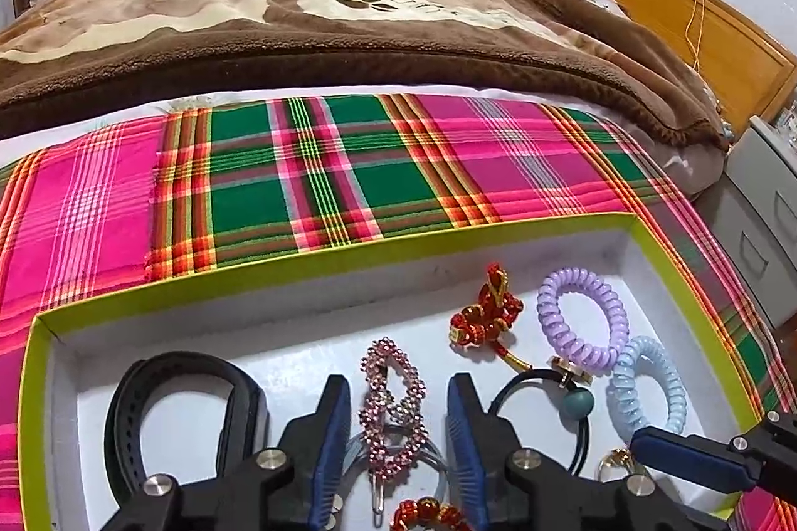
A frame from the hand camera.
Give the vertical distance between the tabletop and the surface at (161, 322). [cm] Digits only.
1.9
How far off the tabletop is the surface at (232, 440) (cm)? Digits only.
2.2
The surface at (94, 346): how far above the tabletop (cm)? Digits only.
1.6
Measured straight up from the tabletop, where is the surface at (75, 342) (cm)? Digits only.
2.0
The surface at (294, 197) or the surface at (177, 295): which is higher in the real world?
surface at (177, 295)
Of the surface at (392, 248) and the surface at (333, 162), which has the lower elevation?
surface at (333, 162)
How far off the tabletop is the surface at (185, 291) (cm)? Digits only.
2.8
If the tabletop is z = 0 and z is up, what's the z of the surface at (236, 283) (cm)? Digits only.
2.7
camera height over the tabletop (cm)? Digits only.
13.5
